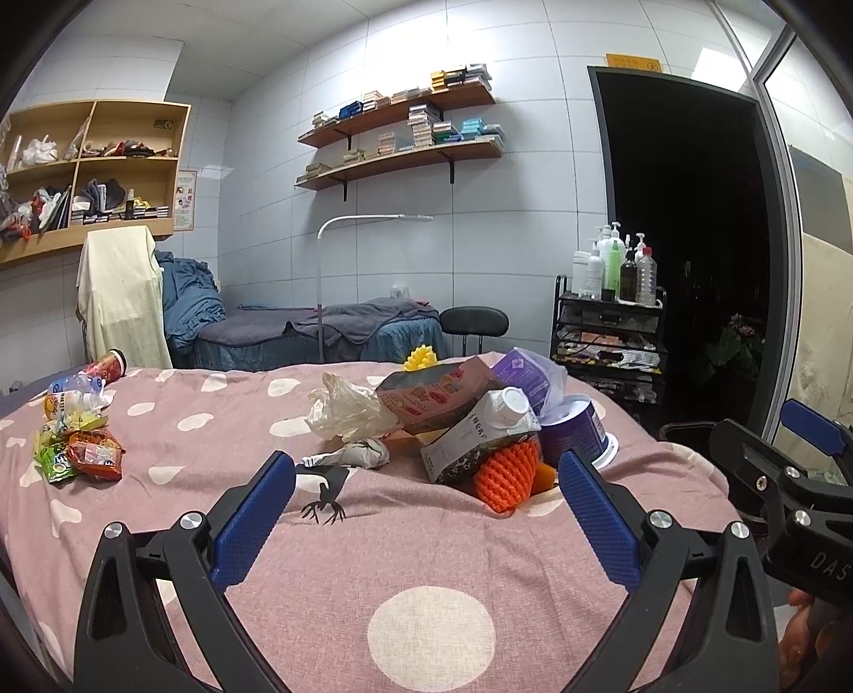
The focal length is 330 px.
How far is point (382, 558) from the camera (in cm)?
18.8
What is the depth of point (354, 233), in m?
1.769
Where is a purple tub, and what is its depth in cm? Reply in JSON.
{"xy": [579, 432], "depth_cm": 28.4}
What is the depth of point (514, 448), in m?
0.270
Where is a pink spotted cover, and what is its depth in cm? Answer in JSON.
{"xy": [427, 565], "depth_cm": 17.9}
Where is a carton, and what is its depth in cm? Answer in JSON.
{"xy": [480, 434], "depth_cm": 27.6}
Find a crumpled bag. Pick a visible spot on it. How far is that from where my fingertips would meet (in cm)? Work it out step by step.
Where the fingertips would meet: pixel (427, 443), depth ≈ 13.1 cm
Crumpled bag: pixel (347, 410), depth ≈ 28.9 cm
Forward = object depth - fingertip depth = 28.9 - 13.1 = 15.8 cm
Right of the fingertips ≈ -7.3 cm
Down from the fingertips ≈ 1.3 cm
Total distance = sqrt(forward^2 + right^2 + down^2) = sqrt(15.8^2 + (-7.3)^2 + 1.3^2) = 17.5 cm
